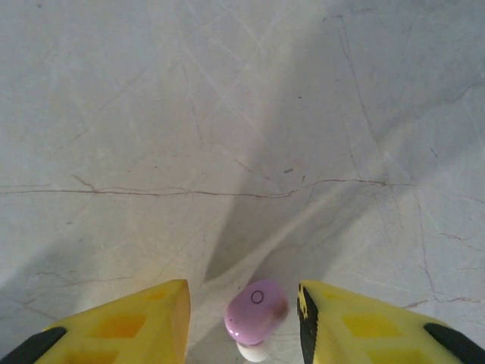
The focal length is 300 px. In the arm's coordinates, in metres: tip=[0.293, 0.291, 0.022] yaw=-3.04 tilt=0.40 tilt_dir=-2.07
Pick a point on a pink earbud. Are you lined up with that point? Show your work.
Pink earbud: at (256, 311)
Spot straight below the gripper: (243, 295)
Gap right in the image ≈ 0.004 m
Gap up in the image ≈ -0.003 m
Image right, in the arm's axes = (cos(yaw), sin(yaw)) = (cos(-3.04), sin(-3.04)) = (-0.995, -0.101)
Image up, in the arm's axes = (-sin(yaw), cos(yaw)) = (0.101, -0.995)
Move = gap right × image right + gap up × image up = 0.004 × (-0.995, -0.101) + (-0.003) × (0.101, -0.995) = (-0.004, 0.003) m
Target = tip + move = (0.293, 0.291) + (-0.004, 0.003) = (0.289, 0.294) m
Distance to move = √((-0.004)² + 0.003²) = 0.005 m
Lined up (within 0.02 m)? 0.005 < 0.02, so yes
